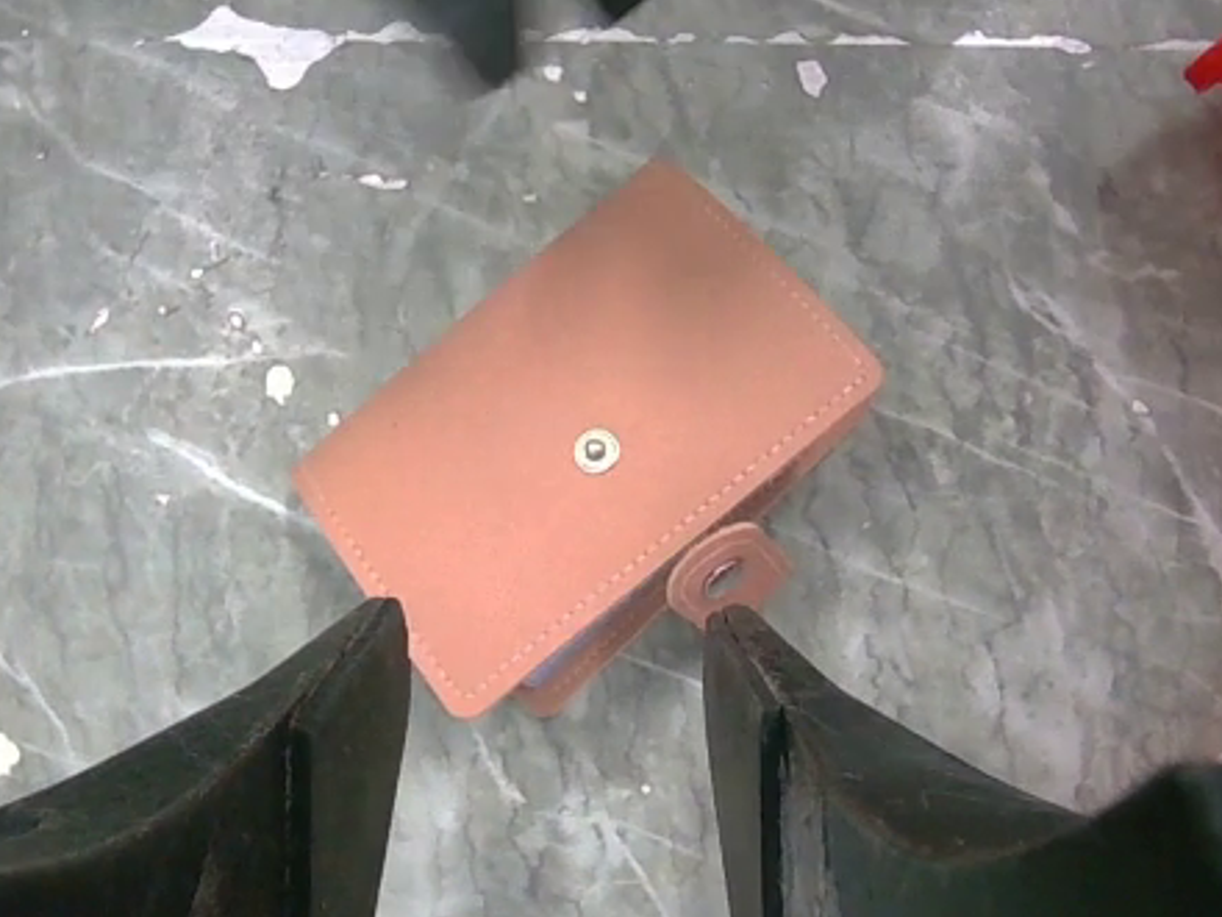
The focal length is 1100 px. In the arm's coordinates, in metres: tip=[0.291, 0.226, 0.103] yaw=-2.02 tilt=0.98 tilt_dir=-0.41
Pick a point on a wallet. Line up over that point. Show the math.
Wallet: pixel (565, 479)
Where the gripper would land: (595, 609)
Gap right in the picture ≈ -0.006 m
Gap up in the picture ≈ 0.025 m
Picture right, in the arm's axes = (cos(yaw), sin(yaw)) = (cos(-2.02), sin(-2.02)) = (-0.434, -0.901)
Picture up, in the arm's axes = (-sin(yaw), cos(yaw)) = (0.901, -0.434)
Move = gap right * picture right + gap up * picture up = -0.006 * (-0.434, -0.901) + 0.025 * (0.901, -0.434) = (0.025, -0.005) m
Goal = tip + move = (0.291, 0.226) + (0.025, -0.005) = (0.316, 0.221) m
Length of the move = sqrt(0.025^2 + (-0.005)^2) = 0.025 m
Lined up before moving (within 0.02 m)? 0.025 >= 0.02, so no
